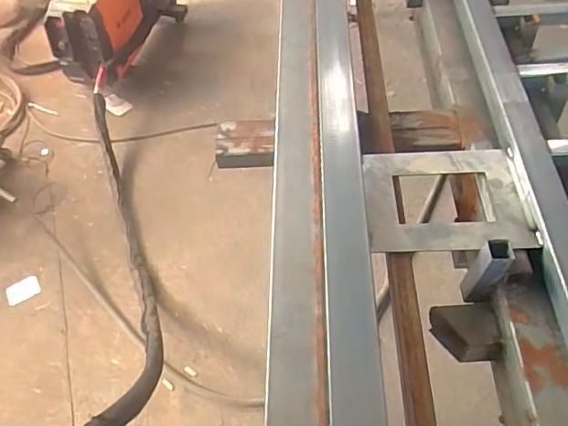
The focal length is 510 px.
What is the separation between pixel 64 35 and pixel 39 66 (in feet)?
1.224

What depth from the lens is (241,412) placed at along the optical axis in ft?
3.746

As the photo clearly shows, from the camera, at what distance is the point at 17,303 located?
1.367m

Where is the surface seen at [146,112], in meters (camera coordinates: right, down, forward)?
(-0.471, -0.343, 1.750)

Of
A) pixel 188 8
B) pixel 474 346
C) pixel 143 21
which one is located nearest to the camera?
pixel 474 346

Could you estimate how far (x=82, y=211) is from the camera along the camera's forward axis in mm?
1521

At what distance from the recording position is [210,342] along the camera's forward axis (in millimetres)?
1243

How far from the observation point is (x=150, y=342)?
1101mm

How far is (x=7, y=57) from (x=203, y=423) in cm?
162.0

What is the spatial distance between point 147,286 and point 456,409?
0.802 m

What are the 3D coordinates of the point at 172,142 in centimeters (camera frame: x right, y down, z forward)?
(-35.8, -22.7, 163.7)

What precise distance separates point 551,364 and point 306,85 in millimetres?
357

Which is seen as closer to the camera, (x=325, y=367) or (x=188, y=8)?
(x=325, y=367)

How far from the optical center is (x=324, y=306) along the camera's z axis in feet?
1.343

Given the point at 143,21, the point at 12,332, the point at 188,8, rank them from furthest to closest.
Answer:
the point at 188,8 > the point at 143,21 > the point at 12,332

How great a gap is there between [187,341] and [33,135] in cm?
93.7

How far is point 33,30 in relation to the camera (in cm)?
192.1

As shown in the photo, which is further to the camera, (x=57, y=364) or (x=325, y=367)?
(x=57, y=364)

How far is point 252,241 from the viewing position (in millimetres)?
1389

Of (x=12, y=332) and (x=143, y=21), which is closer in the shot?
(x=12, y=332)

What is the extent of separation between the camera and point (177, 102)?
177.2cm

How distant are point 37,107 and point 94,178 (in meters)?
0.424

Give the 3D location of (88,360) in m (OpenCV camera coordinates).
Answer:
(-0.481, 0.363, 1.254)
